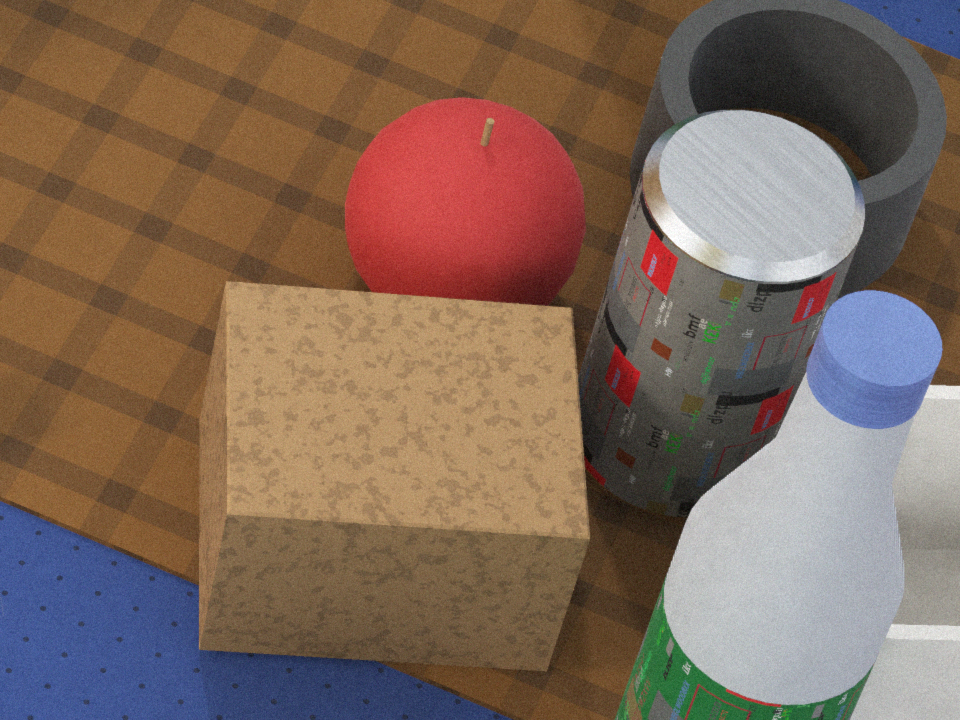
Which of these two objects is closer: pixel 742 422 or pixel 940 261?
pixel 742 422

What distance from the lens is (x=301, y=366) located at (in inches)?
44.54

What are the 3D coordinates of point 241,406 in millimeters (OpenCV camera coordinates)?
(-68, 13, 1118)

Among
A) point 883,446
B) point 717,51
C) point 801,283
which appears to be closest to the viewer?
point 883,446

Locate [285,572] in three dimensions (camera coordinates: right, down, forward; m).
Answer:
(-0.055, 0.060, 1.117)

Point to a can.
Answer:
(713, 304)

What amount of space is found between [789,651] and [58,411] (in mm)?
283

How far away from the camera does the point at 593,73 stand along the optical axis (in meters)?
1.321

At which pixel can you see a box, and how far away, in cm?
(390, 478), 111.1 cm

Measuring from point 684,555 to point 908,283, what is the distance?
0.945 ft

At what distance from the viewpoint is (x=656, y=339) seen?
1.148 m

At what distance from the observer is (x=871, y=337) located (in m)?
0.957

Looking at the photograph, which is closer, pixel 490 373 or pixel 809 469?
pixel 809 469

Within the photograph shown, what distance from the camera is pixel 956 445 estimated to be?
3.846 feet

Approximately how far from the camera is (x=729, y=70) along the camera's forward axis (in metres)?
1.304

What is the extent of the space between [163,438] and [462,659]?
0.118 metres

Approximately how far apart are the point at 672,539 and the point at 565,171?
0.118 meters

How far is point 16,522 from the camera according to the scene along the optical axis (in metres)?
1.166

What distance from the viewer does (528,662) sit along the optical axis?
1.158 meters
